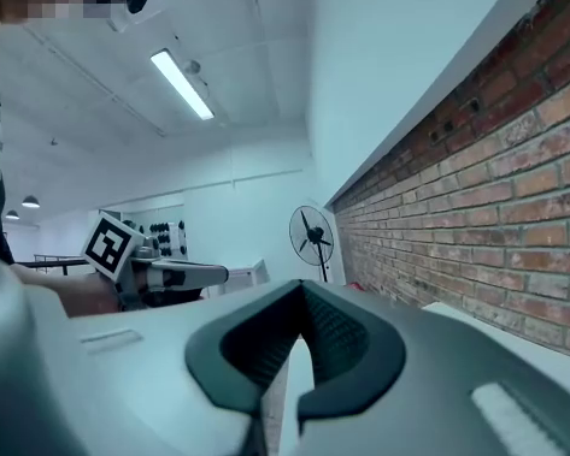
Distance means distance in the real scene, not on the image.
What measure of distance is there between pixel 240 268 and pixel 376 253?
1848 millimetres

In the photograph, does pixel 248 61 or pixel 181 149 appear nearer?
pixel 248 61

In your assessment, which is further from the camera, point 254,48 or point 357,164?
point 254,48

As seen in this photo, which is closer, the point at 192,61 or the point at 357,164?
the point at 357,164

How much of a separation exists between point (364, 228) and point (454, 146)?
3.536 feet

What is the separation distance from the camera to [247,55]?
1.54 m

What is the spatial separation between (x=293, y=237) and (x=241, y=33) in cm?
261.9

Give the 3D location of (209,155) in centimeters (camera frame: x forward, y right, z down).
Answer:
(308.8, -144.1, -129.8)

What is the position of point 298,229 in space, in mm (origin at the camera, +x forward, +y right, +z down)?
(2442, 176, 19)

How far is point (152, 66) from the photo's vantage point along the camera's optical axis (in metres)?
1.53

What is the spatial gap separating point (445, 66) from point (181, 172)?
3.83m

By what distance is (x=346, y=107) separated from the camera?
839 millimetres

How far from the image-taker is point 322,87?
1215 millimetres

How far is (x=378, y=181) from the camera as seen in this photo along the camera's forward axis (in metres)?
0.97

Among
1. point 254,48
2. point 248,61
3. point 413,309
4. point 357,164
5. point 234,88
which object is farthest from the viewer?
point 234,88

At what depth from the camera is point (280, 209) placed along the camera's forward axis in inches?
116.30

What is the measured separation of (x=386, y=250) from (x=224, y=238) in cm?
258.7

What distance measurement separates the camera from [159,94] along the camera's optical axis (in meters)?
2.08

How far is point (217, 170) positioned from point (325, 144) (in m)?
2.20

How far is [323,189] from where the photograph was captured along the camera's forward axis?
7.715 feet

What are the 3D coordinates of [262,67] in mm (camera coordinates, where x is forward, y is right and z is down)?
(1759, -342, -2009)

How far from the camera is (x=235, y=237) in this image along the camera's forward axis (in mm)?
3033

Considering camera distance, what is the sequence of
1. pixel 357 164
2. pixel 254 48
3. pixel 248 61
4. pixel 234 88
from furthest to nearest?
pixel 234 88, pixel 248 61, pixel 254 48, pixel 357 164
